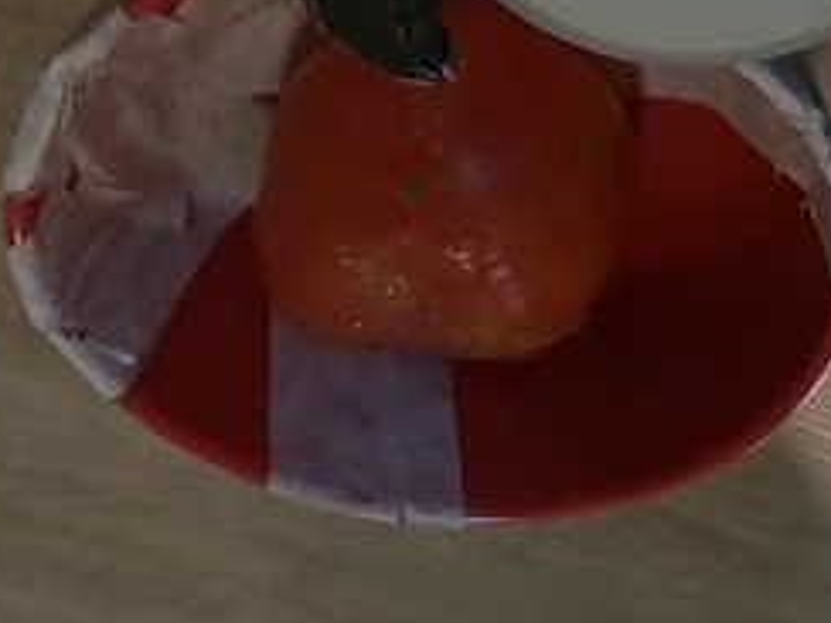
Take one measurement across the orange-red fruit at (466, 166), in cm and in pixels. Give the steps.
True span ≈ 6.5 cm
Endpoints: (266, 141), (634, 188)
Apparent span = √((634 - 266)² + (188 - 141)²) = 371 px
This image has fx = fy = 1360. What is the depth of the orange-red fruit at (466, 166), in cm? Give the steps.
Depth = focal length · true span / apparent span = 1360 · 6.5 / 371 = 23.8 cm
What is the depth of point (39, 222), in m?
0.21
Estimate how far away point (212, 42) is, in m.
0.22
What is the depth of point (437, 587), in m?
0.42
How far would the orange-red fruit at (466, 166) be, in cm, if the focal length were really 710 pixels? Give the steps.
Depth = focal length · true span / apparent span = 710 · 6.5 / 371 = 12.4 cm
